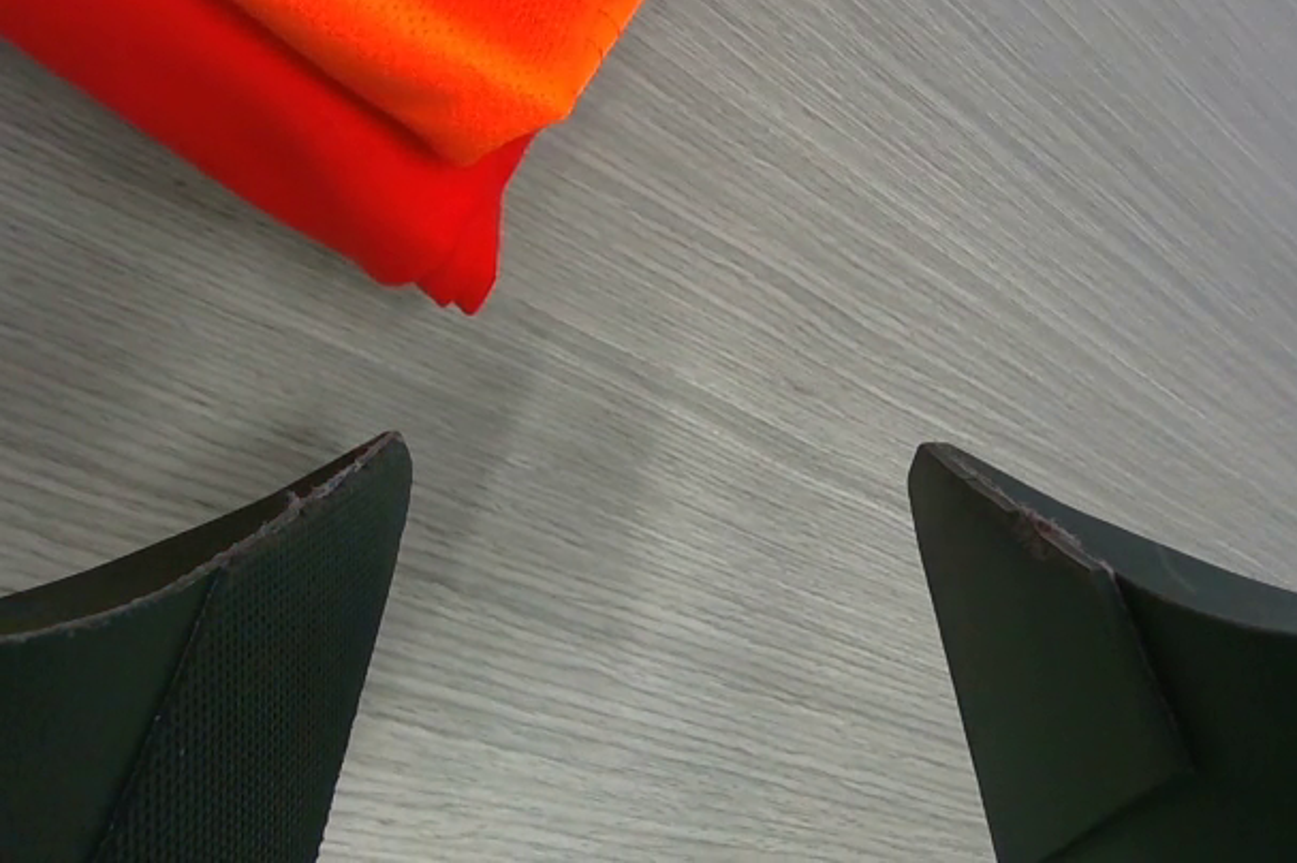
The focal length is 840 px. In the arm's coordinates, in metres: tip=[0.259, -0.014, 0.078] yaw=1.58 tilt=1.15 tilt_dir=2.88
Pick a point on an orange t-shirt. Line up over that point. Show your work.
Orange t-shirt: at (473, 39)
Spot straight below the gripper: (527, 477)
Gap right in the image ≈ -0.047 m
Gap up in the image ≈ 0.053 m
Image right, in the arm's axes = (cos(yaw), sin(yaw)) = (cos(1.58), sin(1.58)) = (-0.009, 1.000)
Image up, in the arm's axes = (-sin(yaw), cos(yaw)) = (-1.000, -0.009)
Move = gap right × image right + gap up × image up = -0.047 × (-0.009, 1.000) + 0.053 × (-1.000, -0.009) = (-0.053, -0.047) m
New position = tip + move = (0.259, -0.014) + (-0.053, -0.047) = (0.206, -0.061) m
Distance to move = √((-0.053)² + (-0.047)²) = 0.071 m
Lined up before moving (within 0.02 m)? 0.071 ≥ 0.02, so no
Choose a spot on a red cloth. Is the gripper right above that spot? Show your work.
Red cloth: at (101, 7)
Spot straight below the gripper: (527, 477)
Gap right in the image ≈ -0.089 m
Gap up in the image ≈ 0.055 m
Image right, in the arm's axes = (cos(yaw), sin(yaw)) = (cos(1.58), sin(1.58)) = (-0.009, 1.000)
Image up, in the arm's axes = (-sin(yaw), cos(yaw)) = (-1.000, -0.009)
Move = gap right × image right + gap up × image up = -0.089 × (-0.009, 1.000) + 0.055 × (-1.000, -0.009) = (-0.054, -0.089) m
New position = tip + move = (0.259, -0.014) + (-0.054, -0.089) = (0.205, -0.103) m
Distance to move = √((-0.054)² + (-0.089)²) = 0.104 m
Lined up (within 0.02 m)? 0.104 ≥ 0.02, so no
